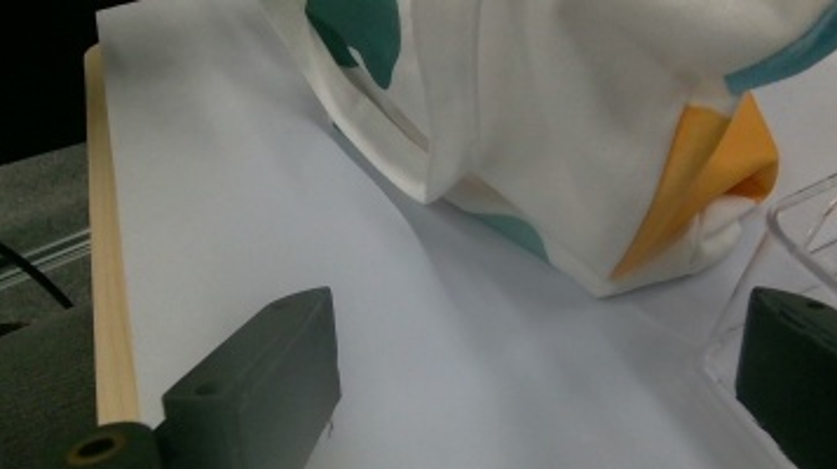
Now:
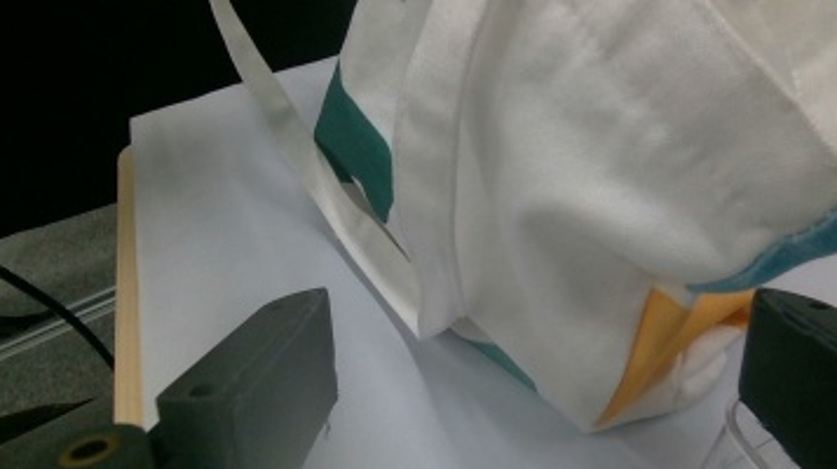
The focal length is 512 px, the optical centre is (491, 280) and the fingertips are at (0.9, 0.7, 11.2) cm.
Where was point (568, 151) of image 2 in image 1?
out of view
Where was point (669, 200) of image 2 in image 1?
out of view
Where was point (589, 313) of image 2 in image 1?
[621, 127]
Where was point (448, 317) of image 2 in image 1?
[461, 166]
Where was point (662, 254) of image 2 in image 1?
[716, 25]
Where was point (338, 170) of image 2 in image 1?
[332, 44]
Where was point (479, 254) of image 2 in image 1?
[499, 79]
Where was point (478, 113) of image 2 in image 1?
out of view
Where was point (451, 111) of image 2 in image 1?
out of view
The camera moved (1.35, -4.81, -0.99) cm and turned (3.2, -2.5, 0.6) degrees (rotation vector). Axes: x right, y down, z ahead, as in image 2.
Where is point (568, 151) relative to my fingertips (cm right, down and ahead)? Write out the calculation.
Same point in image 1: out of view, so can't triangulate
Depth by eye ≈ 13.9 cm
Right of the camera = (x − centre x) × depth ÷ focal length = (568 − 491) × 13.9 ÷ 512 = 2.1 cm
Down from the camera = (y − centre y) × depth ÷ focal length = (151 − 280) × 13.9 ÷ 512 = -3.5 cm
From the fingertips = (right, down, depth) − fingertips = (2.1, -3.5, 13.9) − (0.9, 0.7, 11.2) = (1.2, -4.2, 2.7) cm
Between the fingers? no
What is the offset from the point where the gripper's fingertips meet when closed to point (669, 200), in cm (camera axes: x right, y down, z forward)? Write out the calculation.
Same point in image 1: out of view, so can't triangulate
Depth by eye ≈ 12.8 cm
Right of the camera = (x − centre x) × depth ÷ focal length = (669 − 491) × 12.8 ÷ 512 = 4.5 cm
Down from the camera = (y − centre y) × depth ÷ focal length = (200 − 280) × 12.8 ÷ 512 = -2.0 cm
From the fingertips = (right, down, depth) − fingertips = (4.5, -2.0, 12.8) − (0.9, 0.7, 11.2) = (3.6, -2.7, 1.6) cm
Between the fingers? no
